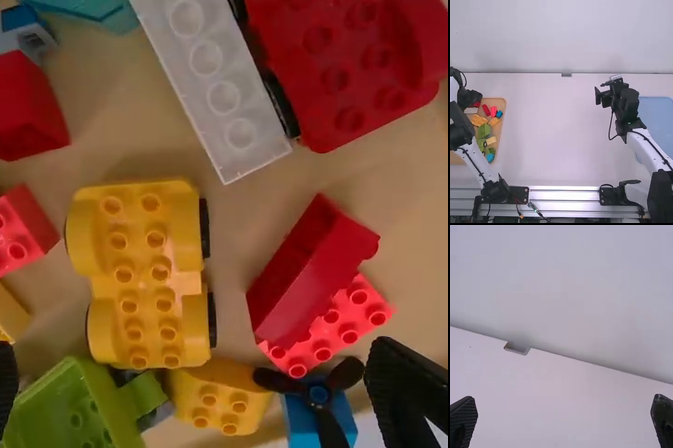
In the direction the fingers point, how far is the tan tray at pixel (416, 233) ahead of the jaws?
85 millimetres.
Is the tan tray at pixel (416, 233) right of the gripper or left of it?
Right.
